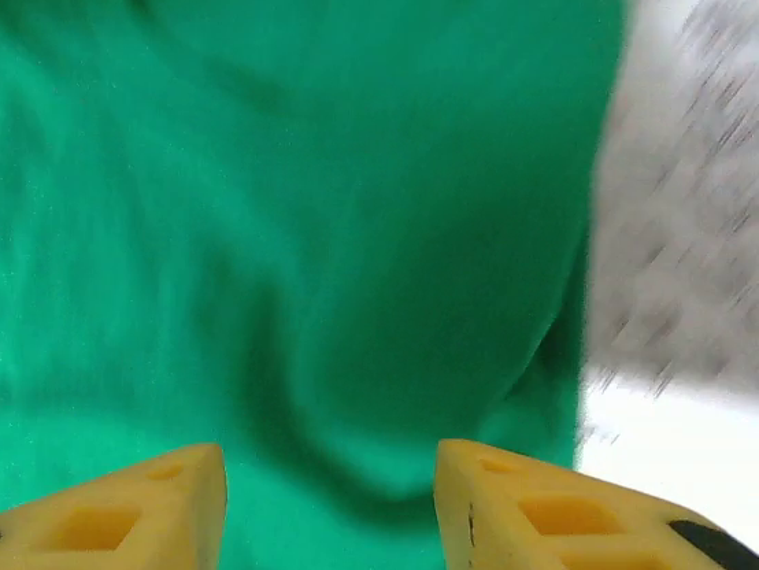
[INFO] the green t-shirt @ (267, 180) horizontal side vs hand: Left.
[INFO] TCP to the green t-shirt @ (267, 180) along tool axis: 10 cm.
